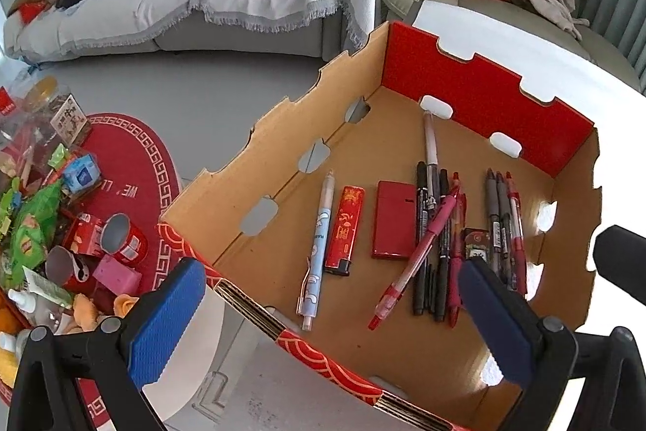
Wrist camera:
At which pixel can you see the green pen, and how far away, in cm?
There isn't a green pen in this view.
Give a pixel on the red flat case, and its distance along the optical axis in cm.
x=394, y=219, 23.8 centimetres
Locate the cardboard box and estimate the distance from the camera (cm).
x=290, y=153, 24.7 centimetres
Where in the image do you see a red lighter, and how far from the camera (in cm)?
x=345, y=231, 23.2 centimetres
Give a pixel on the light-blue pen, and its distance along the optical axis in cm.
x=315, y=249, 22.4 centimetres
